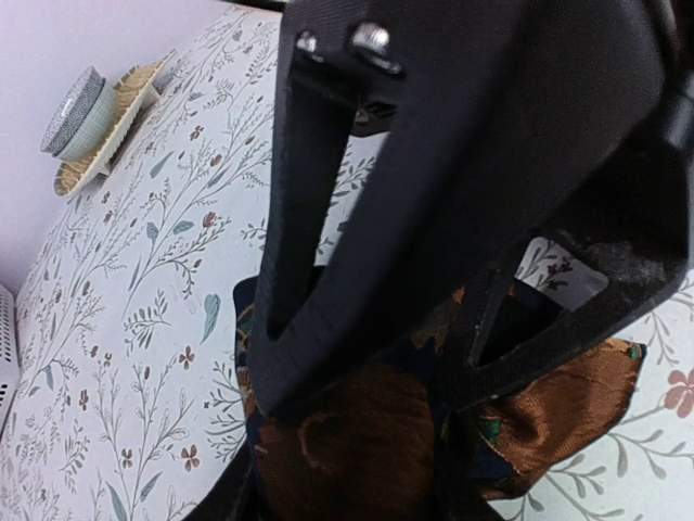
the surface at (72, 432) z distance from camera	21.4 centimeters
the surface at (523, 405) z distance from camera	9.5 centimeters
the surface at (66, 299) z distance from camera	29.5 centimeters
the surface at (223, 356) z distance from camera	17.4 centimeters
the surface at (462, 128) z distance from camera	2.8 centimeters
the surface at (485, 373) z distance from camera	9.6 centimeters
